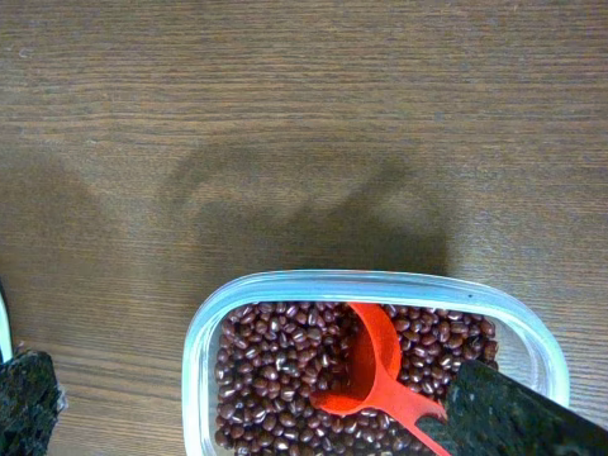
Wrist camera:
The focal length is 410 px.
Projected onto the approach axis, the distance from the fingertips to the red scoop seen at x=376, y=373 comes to 6.9 cm.
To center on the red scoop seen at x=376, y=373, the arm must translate right.
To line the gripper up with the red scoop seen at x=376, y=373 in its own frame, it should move 5.3 cm to the right and 6.5 cm down.
